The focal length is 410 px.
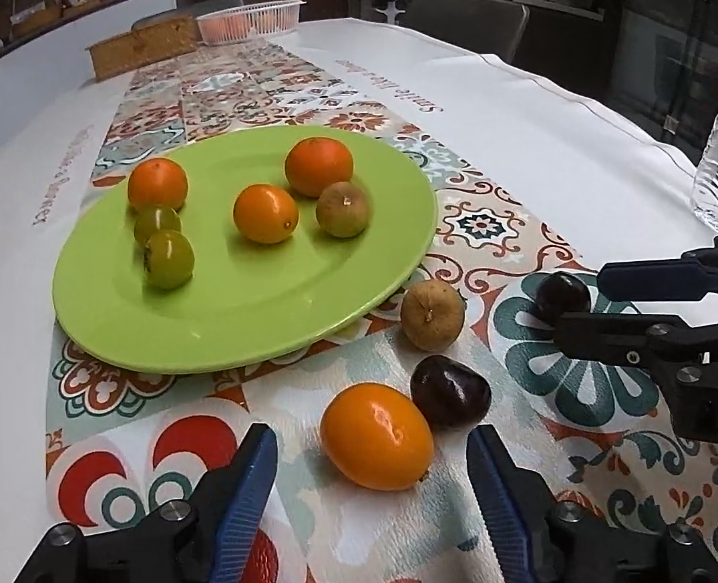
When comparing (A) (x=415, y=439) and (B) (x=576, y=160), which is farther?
(B) (x=576, y=160)

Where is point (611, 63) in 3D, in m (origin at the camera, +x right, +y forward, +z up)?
(0.857, 1.066, 0.819)

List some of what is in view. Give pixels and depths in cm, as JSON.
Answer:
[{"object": "dark plum", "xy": [448, 391], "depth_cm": 12.6}, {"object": "brown fruit", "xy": [431, 306], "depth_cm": 15.3}, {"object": "green plate", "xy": [122, 308], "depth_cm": 17.3}, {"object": "orange fruit", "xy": [376, 437], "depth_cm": 11.4}]

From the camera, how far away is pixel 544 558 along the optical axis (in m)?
0.059

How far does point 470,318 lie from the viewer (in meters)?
0.179

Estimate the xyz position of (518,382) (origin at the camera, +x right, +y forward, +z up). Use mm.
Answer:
(64, 153, -36)

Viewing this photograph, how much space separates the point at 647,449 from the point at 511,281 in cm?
10.4

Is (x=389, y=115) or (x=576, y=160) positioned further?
(x=389, y=115)

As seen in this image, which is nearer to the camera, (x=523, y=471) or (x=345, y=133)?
(x=523, y=471)

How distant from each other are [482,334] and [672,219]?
21.9cm

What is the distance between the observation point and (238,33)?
0.782 m

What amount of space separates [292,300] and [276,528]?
91mm

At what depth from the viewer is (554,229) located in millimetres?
228

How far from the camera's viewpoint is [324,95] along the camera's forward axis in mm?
410

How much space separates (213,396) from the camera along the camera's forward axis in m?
0.153

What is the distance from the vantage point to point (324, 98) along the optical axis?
40.3 centimetres

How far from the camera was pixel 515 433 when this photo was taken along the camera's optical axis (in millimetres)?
137

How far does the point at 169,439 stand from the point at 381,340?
0.096m
